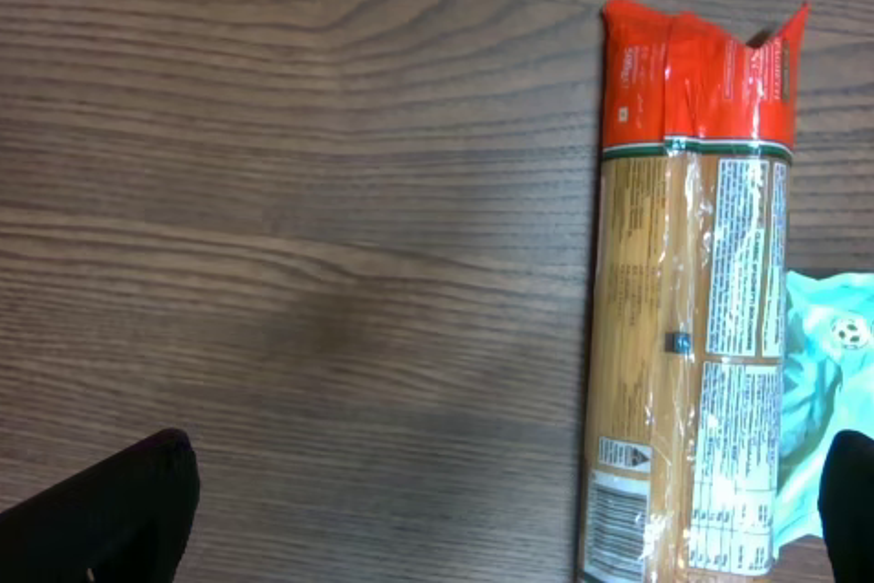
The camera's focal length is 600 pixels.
Tell me how much farther the gripper must advance to line up with the teal packet located at x=865, y=374. (in inches) Say it as you would aloud.
five inches
left or right for the teal packet located at x=865, y=374
right
